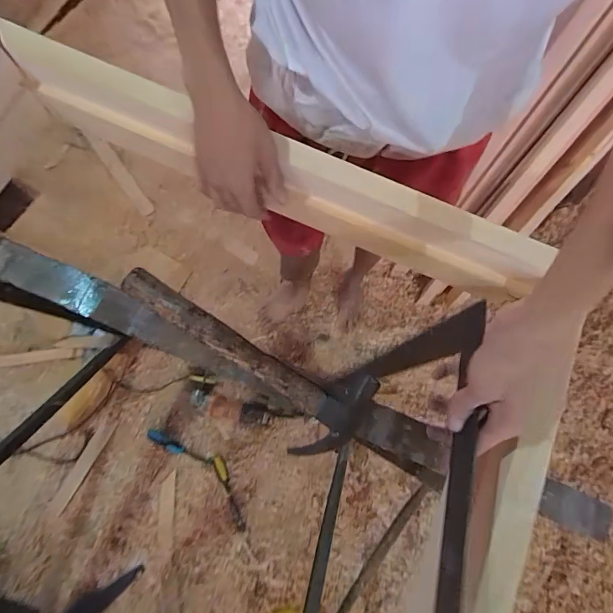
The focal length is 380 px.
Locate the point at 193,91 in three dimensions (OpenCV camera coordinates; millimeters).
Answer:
(-115, -219, 392)

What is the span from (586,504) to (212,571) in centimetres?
107.8

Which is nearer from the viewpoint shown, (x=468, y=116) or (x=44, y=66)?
(x=468, y=116)

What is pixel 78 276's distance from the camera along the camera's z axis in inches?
19.56

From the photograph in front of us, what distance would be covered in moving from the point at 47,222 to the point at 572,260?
1.561m

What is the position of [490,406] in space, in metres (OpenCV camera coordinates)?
(0.164, 0.089, 0.342)

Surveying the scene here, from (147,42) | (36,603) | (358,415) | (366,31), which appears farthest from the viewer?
(147,42)

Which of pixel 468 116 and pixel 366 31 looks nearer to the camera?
pixel 366 31

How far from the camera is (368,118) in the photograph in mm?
407

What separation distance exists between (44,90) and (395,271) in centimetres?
112.8

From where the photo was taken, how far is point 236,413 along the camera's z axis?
1211 mm

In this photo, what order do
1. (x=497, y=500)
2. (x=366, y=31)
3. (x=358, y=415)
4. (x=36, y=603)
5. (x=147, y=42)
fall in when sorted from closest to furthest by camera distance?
1. (x=366, y=31)
2. (x=497, y=500)
3. (x=358, y=415)
4. (x=36, y=603)
5. (x=147, y=42)

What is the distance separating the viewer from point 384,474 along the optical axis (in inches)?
48.76

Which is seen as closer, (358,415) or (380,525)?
(358,415)

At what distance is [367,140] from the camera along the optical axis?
45.7 cm

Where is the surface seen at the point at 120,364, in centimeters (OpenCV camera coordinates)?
(-61.3, 18.9, 126.1)

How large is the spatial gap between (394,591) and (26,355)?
1.390 meters

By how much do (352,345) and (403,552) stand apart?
661mm

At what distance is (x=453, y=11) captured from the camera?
0.273m

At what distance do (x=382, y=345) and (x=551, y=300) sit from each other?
1.033 meters

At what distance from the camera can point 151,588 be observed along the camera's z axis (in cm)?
113.4

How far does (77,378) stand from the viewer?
1063 millimetres

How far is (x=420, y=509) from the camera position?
119.2 cm
